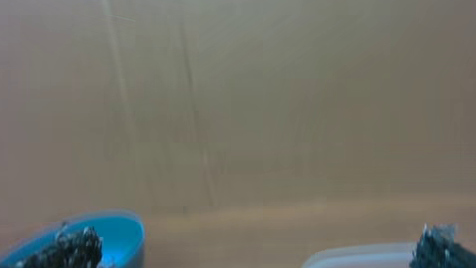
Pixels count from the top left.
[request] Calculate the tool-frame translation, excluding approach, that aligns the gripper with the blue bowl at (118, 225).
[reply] 19.5 centimetres to the left; 23.0 centimetres down
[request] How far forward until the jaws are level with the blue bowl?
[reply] 27.0 centimetres
